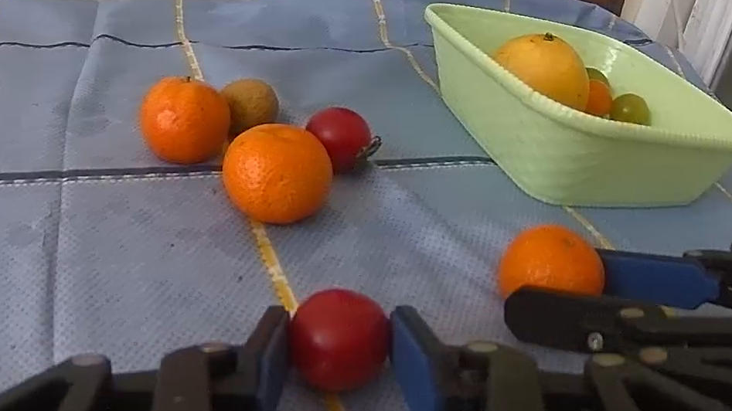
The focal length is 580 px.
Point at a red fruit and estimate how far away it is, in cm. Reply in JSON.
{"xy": [340, 331], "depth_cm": 13.9}
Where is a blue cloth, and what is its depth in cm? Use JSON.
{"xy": [26, 233], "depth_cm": 18.0}
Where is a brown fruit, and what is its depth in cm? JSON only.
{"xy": [250, 97], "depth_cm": 25.5}
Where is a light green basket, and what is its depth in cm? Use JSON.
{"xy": [563, 156], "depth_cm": 24.1}
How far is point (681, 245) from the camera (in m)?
0.26
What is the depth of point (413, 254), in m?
0.21
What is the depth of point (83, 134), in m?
0.24
